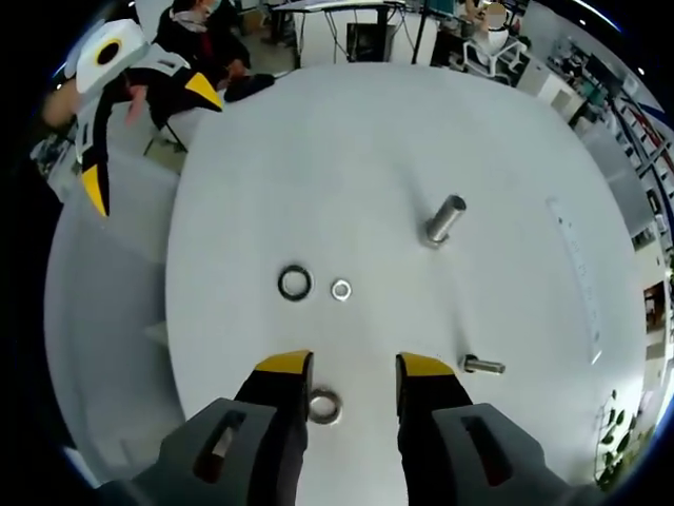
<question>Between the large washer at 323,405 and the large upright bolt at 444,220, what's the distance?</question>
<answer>Approximately 19.2 centimetres.</answer>
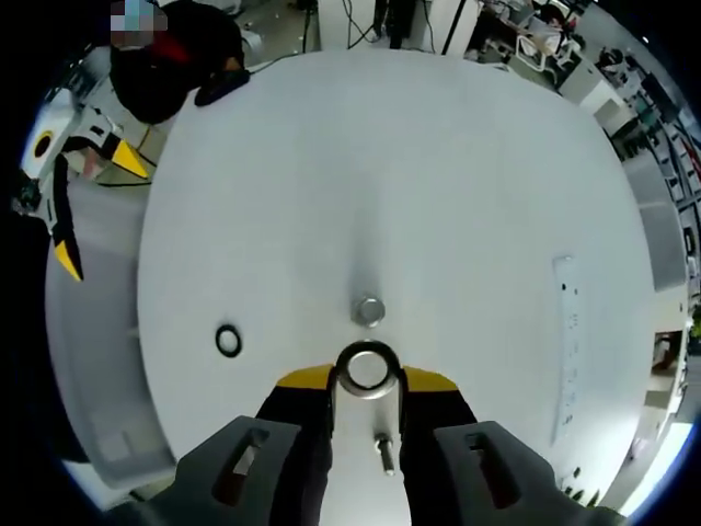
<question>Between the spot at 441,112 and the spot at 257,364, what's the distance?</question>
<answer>Approximately 39.1 centimetres.</answer>
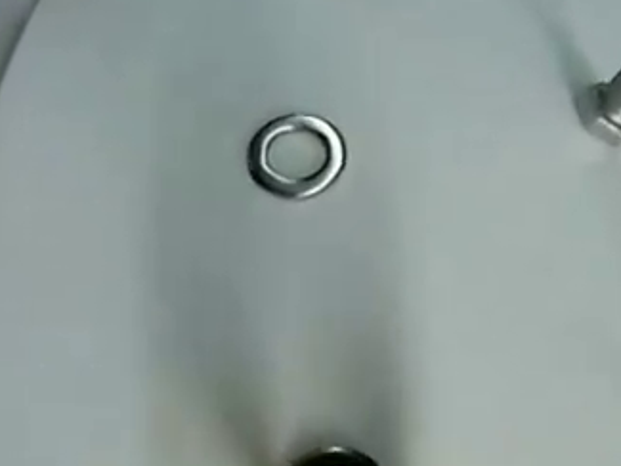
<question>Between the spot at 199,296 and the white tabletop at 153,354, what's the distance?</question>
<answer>Approximately 2.4 centimetres.</answer>
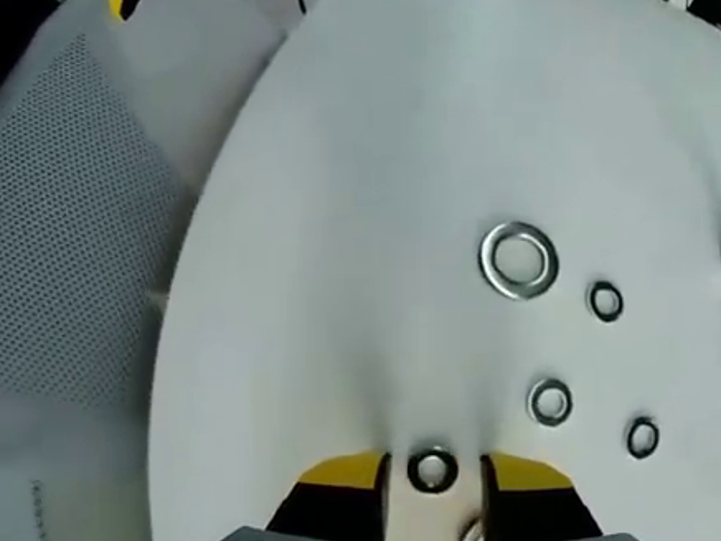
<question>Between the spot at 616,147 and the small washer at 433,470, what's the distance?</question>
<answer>Approximately 18.8 centimetres.</answer>
